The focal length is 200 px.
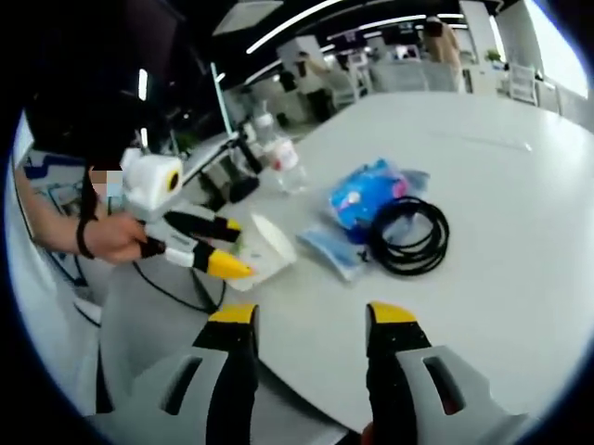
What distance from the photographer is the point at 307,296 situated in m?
0.233

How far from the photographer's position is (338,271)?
0.799 feet

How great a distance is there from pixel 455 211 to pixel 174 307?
0.522 metres

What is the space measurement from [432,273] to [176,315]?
0.425 meters

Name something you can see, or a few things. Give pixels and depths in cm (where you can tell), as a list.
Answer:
- cup [264,248]: 21.0 cm
- bottle [283,158]: 36.4 cm
- worktop [502,277]
- packet [332,248]: 25.4 cm

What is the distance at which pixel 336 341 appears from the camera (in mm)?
176

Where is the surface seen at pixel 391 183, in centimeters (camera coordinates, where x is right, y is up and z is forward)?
(13.8, 5.6, 29.3)

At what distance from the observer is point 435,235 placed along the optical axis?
0.198m

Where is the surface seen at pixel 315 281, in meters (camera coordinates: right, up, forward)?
(0.012, -0.083, 0.246)

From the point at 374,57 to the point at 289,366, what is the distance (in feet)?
12.939

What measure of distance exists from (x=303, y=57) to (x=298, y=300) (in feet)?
12.079

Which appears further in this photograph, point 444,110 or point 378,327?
point 444,110

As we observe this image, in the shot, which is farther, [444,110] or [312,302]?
[444,110]

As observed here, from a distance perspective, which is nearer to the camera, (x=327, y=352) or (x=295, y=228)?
(x=327, y=352)

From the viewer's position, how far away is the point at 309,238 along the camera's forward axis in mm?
267

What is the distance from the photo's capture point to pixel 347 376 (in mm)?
142

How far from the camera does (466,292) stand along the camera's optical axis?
14.7 cm

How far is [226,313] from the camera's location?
0.286 feet
